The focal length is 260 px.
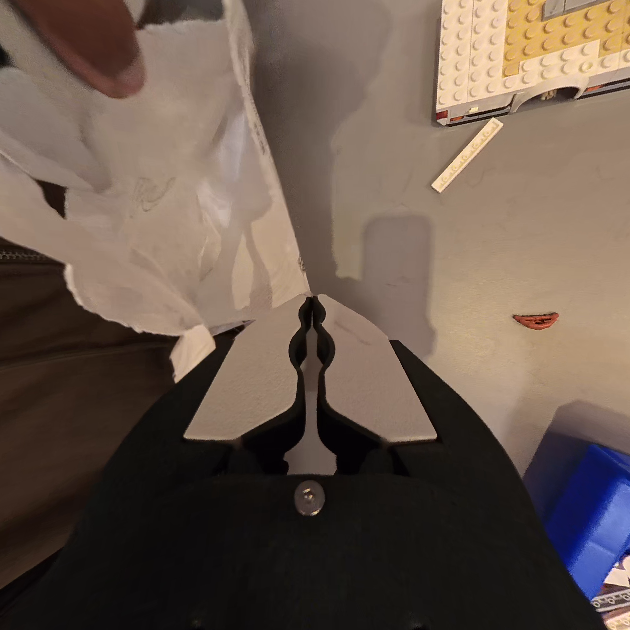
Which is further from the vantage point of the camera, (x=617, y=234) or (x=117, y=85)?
(x=617, y=234)

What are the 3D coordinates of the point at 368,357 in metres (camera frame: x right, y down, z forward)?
(0.018, 0.014, 0.088)

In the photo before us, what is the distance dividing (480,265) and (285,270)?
133 millimetres

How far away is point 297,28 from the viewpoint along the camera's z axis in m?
0.21

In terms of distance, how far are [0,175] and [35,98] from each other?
0.03 meters

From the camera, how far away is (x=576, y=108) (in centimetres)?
14.9

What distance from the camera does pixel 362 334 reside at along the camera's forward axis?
99 mm

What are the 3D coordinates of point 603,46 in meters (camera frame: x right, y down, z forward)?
(0.141, -0.132, 0.130)

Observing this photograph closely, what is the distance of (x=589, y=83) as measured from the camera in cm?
13.7

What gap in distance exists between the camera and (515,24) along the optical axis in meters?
0.14

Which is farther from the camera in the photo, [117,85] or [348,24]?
[348,24]

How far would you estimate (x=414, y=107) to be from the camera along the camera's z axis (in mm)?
183

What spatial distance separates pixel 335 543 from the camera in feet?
0.14

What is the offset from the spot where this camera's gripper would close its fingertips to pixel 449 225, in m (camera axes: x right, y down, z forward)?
(0.093, -0.053, 0.037)

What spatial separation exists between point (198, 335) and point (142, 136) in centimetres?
8.2

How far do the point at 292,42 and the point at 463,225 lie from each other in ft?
0.67

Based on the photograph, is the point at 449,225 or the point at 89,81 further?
the point at 449,225

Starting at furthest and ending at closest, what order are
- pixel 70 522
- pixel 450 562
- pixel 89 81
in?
pixel 70 522 → pixel 89 81 → pixel 450 562

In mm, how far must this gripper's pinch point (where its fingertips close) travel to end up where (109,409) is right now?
174

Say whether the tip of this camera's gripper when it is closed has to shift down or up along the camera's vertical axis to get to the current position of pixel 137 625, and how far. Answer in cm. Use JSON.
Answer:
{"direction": "down", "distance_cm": 5.2}

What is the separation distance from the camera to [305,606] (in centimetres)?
3.8

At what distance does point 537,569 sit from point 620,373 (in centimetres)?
17.6

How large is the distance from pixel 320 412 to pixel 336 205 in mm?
179

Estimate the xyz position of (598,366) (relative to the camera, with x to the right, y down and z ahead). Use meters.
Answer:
(0.167, 0.030, 0.156)

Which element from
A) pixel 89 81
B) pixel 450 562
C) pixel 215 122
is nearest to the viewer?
pixel 450 562

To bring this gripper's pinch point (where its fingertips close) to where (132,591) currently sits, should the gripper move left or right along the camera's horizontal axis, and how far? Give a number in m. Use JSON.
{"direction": "left", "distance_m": 0.026}

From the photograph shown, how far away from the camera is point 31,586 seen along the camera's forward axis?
17.4cm
